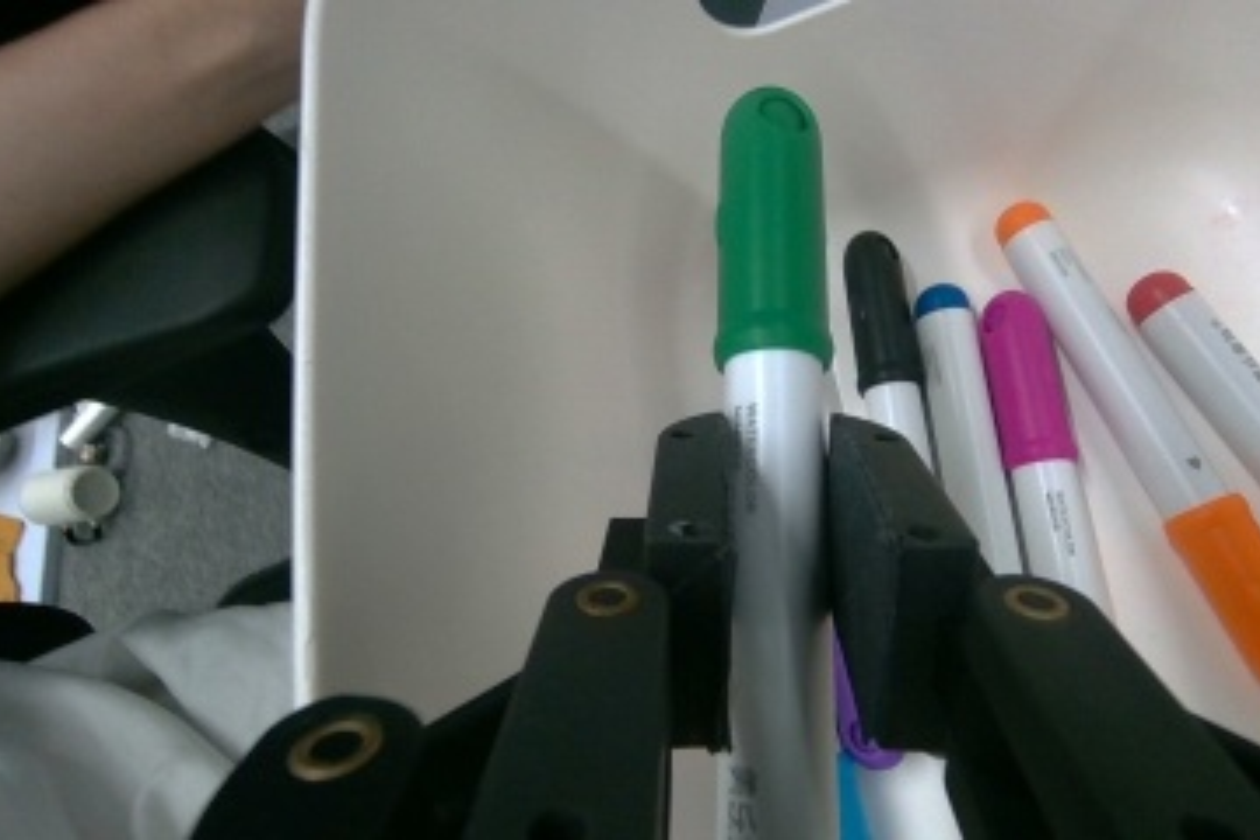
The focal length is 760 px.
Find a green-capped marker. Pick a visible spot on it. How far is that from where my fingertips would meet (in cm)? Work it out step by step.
Where the fingertips would meet: at (759, 464), depth ≈ 11.2 cm
Green-capped marker: at (771, 264), depth ≈ 10.5 cm
Ahead = object depth − fingertip depth = 10.5 − 11.2 = -0.7 cm
Right of the fingertips ≈ 0.1 cm
Down from the fingertips ≈ -2.8 cm
Straight-line distance = √(ahead² + right² + down²) = √((-0.7)² + 0.1² + (-2.8)²) = 2.9 cm
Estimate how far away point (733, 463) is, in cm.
9.6
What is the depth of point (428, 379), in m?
0.10
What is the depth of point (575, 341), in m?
0.15
